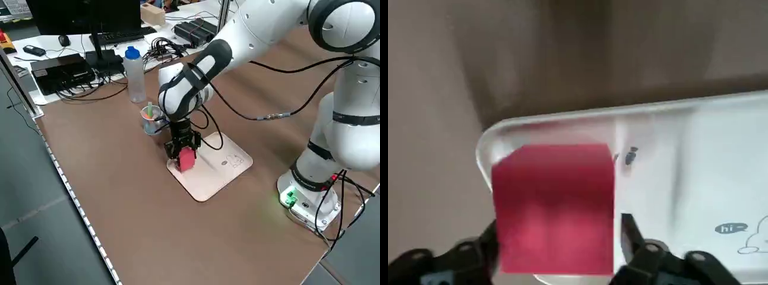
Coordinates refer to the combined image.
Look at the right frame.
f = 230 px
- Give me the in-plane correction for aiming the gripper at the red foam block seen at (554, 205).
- Pointing the fingers straight at the red foam block seen at (554, 205) calls for a shift of 0.1 inches left and 1.1 inches up.
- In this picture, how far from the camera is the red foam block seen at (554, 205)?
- From the lens, the red foam block seen at (554, 205) is about 4.3 inches away.
